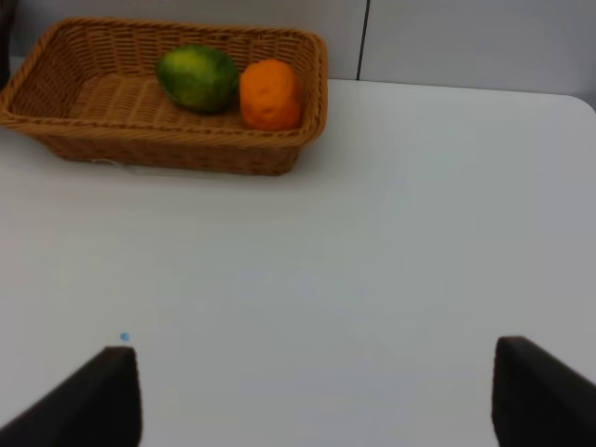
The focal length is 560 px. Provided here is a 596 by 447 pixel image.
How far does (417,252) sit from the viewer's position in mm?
491

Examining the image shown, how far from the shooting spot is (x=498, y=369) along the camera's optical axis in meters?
0.115

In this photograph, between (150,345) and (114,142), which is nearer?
(150,345)

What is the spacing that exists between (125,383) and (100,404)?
1.1cm

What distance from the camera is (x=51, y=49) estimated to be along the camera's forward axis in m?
0.572

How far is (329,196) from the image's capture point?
0.536m

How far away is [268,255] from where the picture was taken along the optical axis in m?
0.485

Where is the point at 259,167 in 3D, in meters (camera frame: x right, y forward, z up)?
(-0.036, 0.540, 0.059)

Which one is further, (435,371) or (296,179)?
(296,179)

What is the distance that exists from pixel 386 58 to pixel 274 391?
1.334ft

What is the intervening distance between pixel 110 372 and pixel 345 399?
0.317 m

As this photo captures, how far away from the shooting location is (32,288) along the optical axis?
17.91 inches

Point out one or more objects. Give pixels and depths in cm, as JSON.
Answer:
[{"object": "green round fruit", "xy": [196, 77], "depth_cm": 55.0}, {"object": "orange", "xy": [271, 95], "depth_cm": 52.2}, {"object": "tan basket", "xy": [157, 150], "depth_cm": 52.0}]

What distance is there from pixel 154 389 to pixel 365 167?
0.295 m

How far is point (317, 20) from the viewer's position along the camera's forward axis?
24.00 inches

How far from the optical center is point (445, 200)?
53.7 cm

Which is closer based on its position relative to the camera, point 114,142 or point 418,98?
point 114,142

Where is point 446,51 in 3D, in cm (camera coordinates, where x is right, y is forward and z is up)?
(16.6, 62.5, 19.5)
